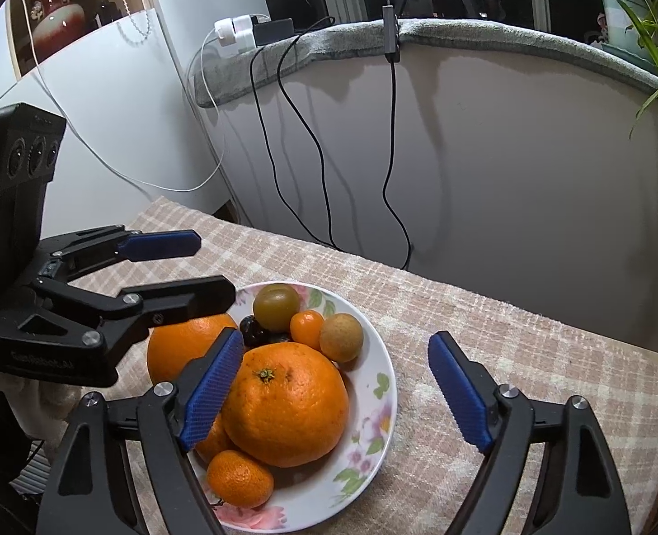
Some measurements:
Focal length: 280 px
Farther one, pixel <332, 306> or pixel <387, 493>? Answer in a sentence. Pixel <332, 306> is farther.
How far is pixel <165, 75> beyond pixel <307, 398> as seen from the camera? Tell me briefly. Estimated 26.6 centimetres.
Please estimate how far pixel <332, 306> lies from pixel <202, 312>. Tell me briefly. Around 9.6 centimetres.
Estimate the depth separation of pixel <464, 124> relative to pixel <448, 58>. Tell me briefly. Just about 5.0 centimetres.
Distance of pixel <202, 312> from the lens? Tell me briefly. Approximately 11.6 centimetres.
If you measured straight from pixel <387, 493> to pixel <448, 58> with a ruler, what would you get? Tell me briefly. Close to 37.4 centimetres.
